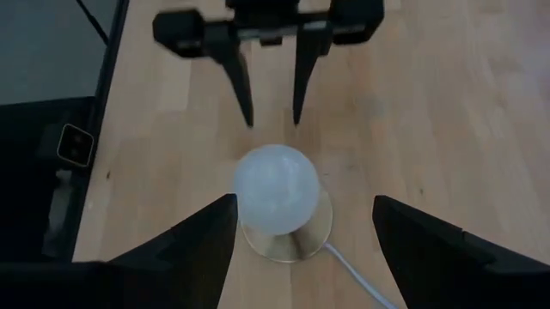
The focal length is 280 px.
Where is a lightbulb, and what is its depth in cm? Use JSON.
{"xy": [276, 184], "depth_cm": 16.4}
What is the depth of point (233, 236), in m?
0.101
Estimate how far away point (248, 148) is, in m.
0.336
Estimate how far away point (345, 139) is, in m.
0.328
